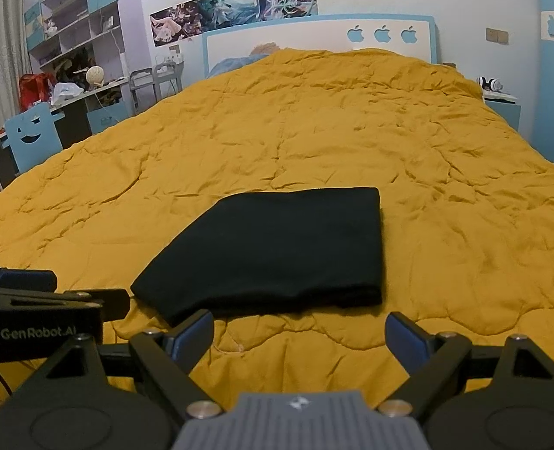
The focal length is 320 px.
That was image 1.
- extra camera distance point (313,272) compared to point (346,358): 58 millimetres
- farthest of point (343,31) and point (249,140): point (343,31)
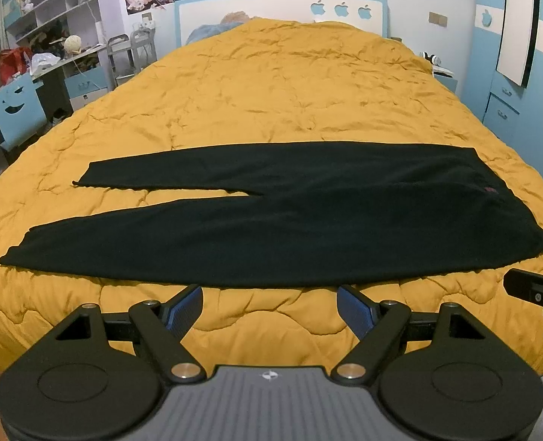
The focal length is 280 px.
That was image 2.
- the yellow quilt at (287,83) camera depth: 943 millimetres
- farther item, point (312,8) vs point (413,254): point (312,8)
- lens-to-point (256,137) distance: 616 millimetres
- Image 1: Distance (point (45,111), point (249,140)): 1788 millimetres
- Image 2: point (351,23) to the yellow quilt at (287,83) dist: 1227 millimetres
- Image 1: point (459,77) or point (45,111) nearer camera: point (459,77)
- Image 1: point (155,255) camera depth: 384 millimetres
